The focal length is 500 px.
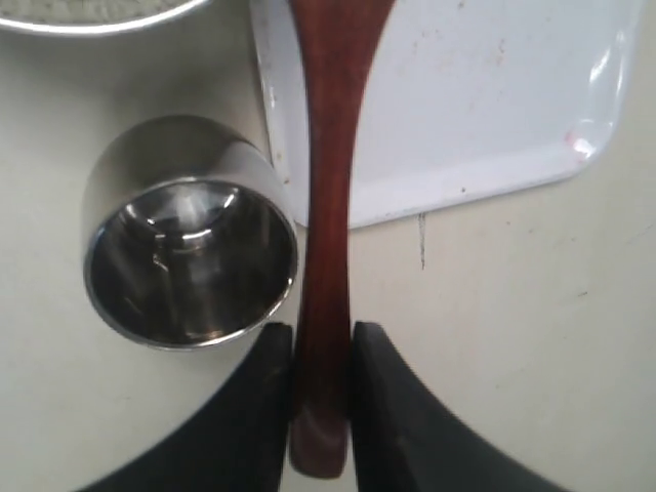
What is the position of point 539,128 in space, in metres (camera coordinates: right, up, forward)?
(0.113, 0.051, 0.269)

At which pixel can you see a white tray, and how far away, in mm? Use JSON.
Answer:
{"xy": [483, 92], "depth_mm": 249}

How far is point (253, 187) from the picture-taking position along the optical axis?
16.1 centimetres

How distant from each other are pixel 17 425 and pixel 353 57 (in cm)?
26.8

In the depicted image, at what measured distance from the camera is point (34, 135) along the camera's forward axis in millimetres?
197

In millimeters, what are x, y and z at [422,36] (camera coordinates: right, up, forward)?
(43, 84, 226)

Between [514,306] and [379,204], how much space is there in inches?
5.51

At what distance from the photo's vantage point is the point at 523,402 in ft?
1.281

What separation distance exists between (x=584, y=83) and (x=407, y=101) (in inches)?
3.95

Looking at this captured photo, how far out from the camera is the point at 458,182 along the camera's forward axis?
0.264 m

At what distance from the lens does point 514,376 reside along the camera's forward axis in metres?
0.370

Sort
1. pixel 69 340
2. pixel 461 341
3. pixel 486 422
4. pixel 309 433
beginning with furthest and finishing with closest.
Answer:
pixel 486 422
pixel 461 341
pixel 69 340
pixel 309 433

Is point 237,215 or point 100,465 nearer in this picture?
point 237,215

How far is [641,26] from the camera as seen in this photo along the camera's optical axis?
26.0 cm

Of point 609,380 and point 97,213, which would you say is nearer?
point 97,213

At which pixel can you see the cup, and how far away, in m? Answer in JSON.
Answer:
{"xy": [190, 262], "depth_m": 0.214}

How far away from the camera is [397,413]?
0.079 meters

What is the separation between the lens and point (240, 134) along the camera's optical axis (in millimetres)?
217

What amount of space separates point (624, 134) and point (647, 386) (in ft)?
0.859

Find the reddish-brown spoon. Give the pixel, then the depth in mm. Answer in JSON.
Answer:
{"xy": [331, 154], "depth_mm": 91}
